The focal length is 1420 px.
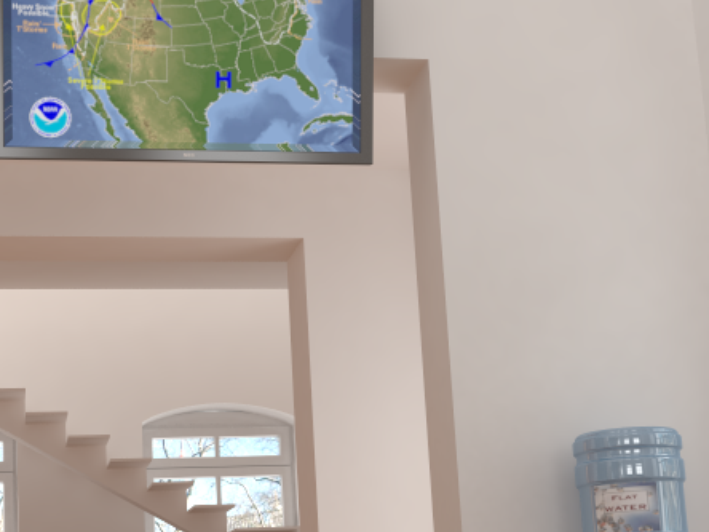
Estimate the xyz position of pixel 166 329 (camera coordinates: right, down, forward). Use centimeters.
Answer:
(-154, 52, 1153)

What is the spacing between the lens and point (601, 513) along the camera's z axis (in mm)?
4844

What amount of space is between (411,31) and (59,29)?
53.7 inches

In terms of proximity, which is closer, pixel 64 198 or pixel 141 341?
pixel 64 198

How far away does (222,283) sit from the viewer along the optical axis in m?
10.3

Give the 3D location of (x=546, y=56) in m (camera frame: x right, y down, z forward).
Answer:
(0.75, -0.81, 5.65)

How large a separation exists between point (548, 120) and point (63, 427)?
5.98 m

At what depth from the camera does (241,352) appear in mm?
11636

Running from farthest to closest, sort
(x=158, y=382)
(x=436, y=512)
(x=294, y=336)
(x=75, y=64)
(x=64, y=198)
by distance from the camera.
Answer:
1. (x=158, y=382)
2. (x=294, y=336)
3. (x=64, y=198)
4. (x=436, y=512)
5. (x=75, y=64)

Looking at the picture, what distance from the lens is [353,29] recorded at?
5.28 m

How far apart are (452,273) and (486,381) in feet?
1.37

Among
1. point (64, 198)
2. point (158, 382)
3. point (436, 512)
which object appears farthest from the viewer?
point (158, 382)

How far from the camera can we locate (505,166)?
216 inches

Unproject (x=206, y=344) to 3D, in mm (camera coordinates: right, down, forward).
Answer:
(-1216, 644, 11583)

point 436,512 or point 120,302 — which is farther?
point 120,302

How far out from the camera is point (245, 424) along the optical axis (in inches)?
466

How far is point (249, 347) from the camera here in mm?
11659

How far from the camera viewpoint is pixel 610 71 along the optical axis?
569cm

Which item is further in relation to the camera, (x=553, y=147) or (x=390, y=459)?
(x=390, y=459)

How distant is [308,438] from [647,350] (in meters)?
2.69

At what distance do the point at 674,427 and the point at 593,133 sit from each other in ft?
3.86

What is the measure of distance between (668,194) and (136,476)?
5965 millimetres

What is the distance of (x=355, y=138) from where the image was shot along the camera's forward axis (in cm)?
528
